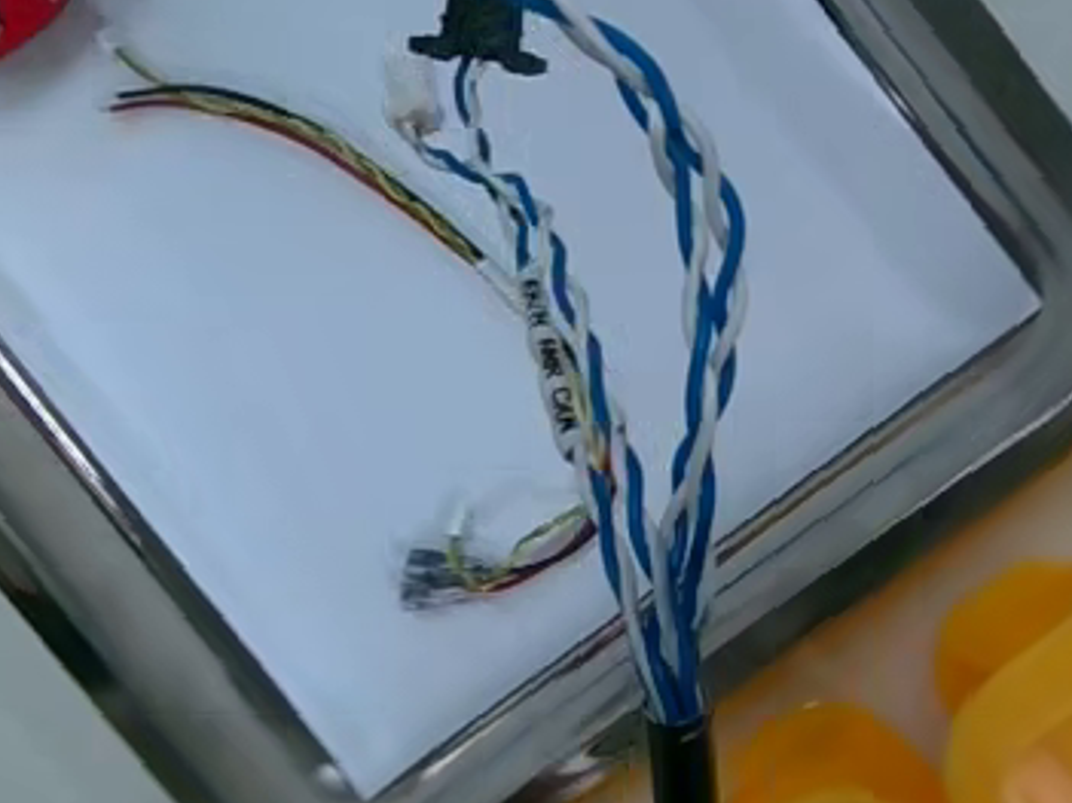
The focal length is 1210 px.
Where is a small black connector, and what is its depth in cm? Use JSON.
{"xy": [468, 29], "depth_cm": 28.8}
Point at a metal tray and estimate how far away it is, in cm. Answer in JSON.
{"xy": [62, 538], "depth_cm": 28.8}
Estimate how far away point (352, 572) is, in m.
0.305
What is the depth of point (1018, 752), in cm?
23.6
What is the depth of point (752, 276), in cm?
29.3
